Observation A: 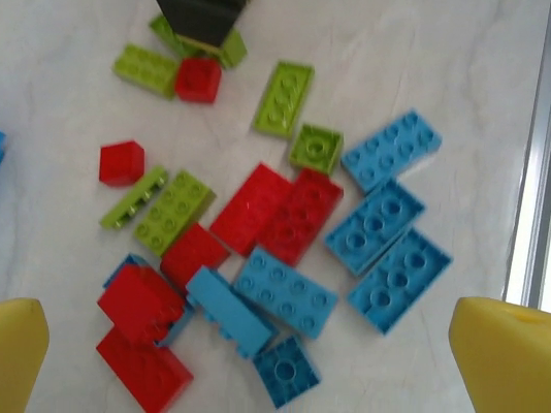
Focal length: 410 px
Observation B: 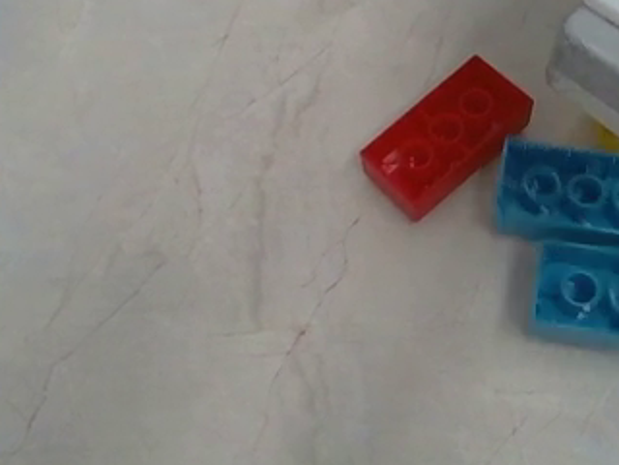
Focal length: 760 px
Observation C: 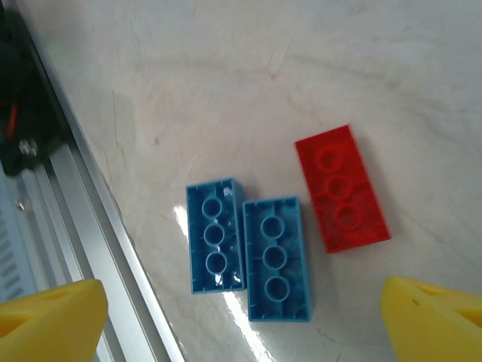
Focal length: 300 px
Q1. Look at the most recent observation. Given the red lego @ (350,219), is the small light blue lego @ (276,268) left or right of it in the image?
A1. Left.

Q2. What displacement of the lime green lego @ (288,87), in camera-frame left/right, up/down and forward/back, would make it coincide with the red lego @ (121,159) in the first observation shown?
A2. 13.7 cm left, then 5.9 cm down, then 0.3 cm forward.

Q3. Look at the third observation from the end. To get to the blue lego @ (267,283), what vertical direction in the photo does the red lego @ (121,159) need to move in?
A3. Down.

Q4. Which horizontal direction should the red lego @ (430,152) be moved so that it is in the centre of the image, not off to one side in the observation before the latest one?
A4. Left.

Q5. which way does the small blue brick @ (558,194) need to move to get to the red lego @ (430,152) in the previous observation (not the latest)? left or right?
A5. Left.

